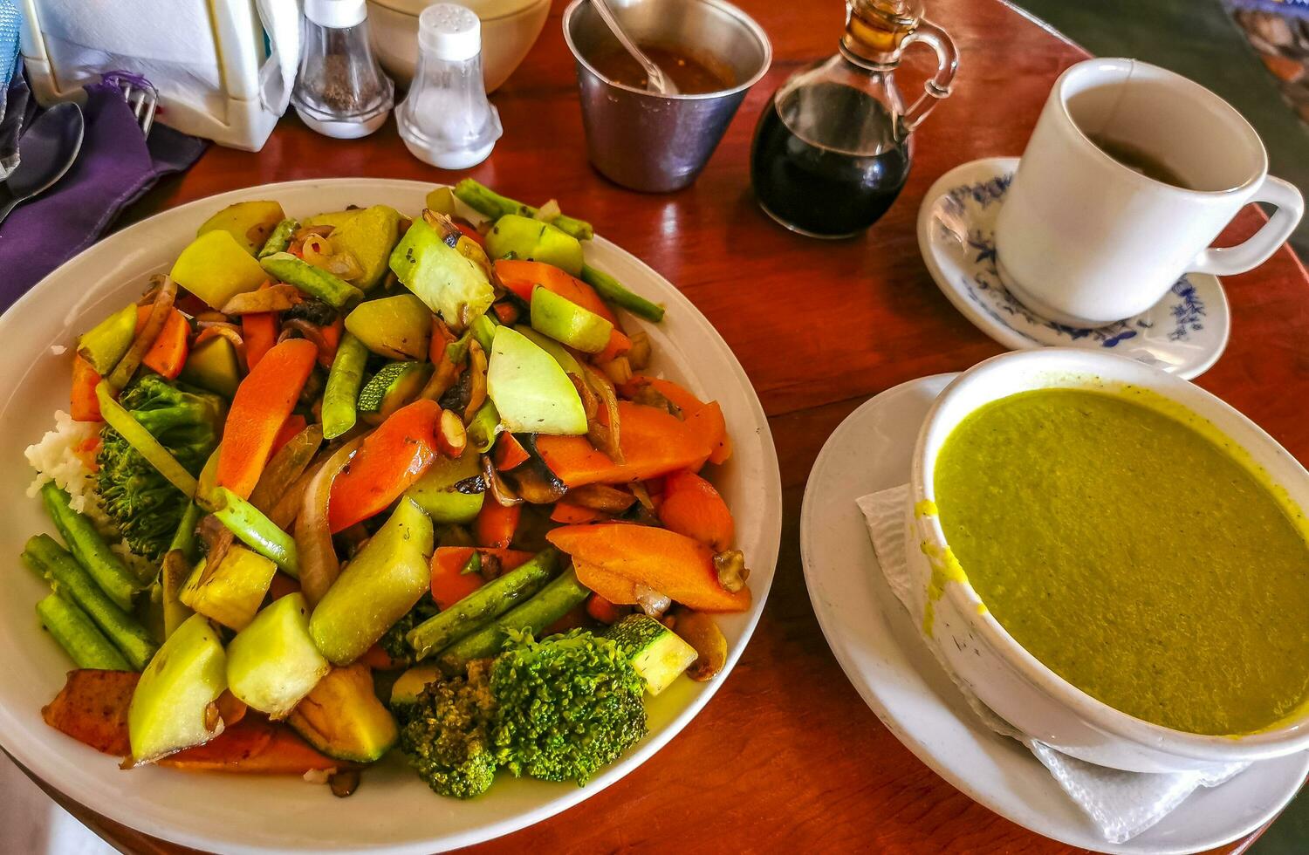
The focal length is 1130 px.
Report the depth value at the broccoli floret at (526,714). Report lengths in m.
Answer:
In camera coordinates, the broccoli floret at (526,714) has a depth of 0.331 metres.
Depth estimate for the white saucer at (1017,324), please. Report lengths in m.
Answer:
The range from the camera to the white saucer at (1017,324) is 0.503 metres.
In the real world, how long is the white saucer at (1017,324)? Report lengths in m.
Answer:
At its longest, the white saucer at (1017,324) measures roughly 0.150 metres.
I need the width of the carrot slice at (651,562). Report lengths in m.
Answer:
The span of the carrot slice at (651,562) from edge to edge is 0.027 metres.
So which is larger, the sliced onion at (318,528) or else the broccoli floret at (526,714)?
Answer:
If the sliced onion at (318,528) and the broccoli floret at (526,714) were placed side by side, the bigger would be the broccoli floret.
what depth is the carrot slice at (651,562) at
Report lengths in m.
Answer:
The carrot slice at (651,562) appears at a camera distance of 0.372 metres.
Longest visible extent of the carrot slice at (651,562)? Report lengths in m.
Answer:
In real life, the carrot slice at (651,562) is about 0.068 metres long.
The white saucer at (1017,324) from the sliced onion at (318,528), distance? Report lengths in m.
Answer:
The vector from the white saucer at (1017,324) to the sliced onion at (318,528) has a length of 0.312 metres.
